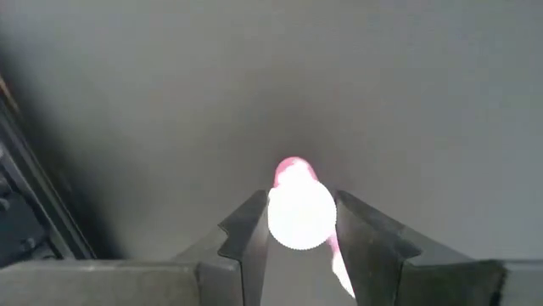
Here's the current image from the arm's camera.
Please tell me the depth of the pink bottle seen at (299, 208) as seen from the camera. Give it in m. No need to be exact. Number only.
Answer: 0.09
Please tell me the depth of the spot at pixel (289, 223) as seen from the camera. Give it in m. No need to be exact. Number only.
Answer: 0.09
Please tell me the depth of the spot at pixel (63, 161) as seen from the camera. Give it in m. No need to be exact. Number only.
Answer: 0.15
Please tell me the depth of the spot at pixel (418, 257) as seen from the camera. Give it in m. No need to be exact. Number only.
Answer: 0.06
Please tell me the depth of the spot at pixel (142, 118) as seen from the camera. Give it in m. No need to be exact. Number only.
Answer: 0.15
